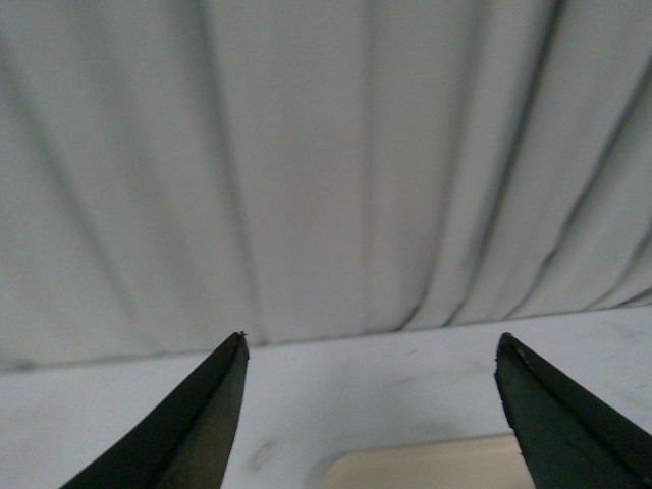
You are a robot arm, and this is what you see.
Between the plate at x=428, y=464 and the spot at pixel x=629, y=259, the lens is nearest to the plate at x=428, y=464.
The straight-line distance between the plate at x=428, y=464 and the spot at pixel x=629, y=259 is 30.5 cm.
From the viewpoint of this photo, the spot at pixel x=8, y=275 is 33.9 cm away.
